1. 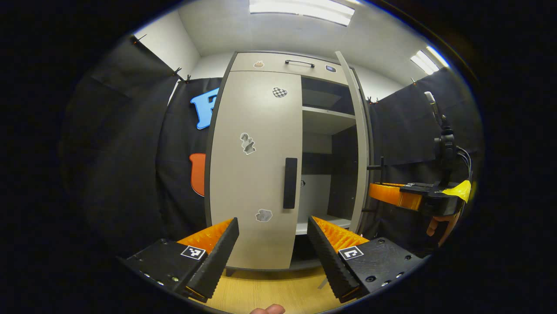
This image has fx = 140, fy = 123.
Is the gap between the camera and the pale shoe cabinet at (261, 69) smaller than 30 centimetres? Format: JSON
{"answer": false}
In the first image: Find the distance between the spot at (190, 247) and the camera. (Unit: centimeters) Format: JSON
{"answer_cm": 6.3}
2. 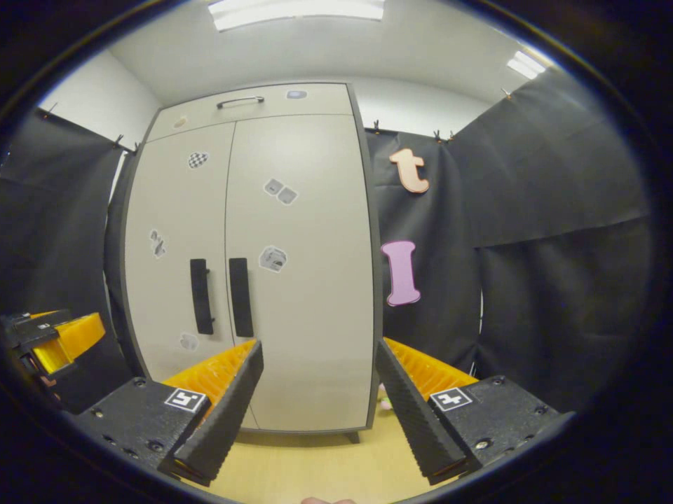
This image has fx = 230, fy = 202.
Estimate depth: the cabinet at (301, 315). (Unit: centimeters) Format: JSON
{"answer_cm": 36.5}
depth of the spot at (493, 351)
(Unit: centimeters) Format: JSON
{"answer_cm": 94.7}
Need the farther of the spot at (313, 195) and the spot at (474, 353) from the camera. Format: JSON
{"answer": "spot at (474, 353)"}
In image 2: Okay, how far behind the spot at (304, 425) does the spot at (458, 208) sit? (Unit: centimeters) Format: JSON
{"answer_cm": 76.2}
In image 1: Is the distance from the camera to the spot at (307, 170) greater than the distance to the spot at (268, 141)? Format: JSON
{"answer": true}
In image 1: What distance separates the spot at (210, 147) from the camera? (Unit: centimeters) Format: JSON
{"answer_cm": 34.1}
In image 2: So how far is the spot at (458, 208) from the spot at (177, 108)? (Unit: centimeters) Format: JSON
{"answer_cm": 134.9}
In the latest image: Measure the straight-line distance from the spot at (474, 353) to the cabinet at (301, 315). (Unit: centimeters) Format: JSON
{"answer_cm": 129.7}
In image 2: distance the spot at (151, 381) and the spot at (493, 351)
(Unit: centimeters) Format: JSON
{"answer_cm": 147.2}
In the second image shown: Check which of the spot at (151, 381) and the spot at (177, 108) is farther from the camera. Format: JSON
{"answer": "spot at (177, 108)"}
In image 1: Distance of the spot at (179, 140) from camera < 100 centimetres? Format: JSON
{"answer": true}
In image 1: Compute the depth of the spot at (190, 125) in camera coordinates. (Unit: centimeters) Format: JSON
{"answer_cm": 76.9}
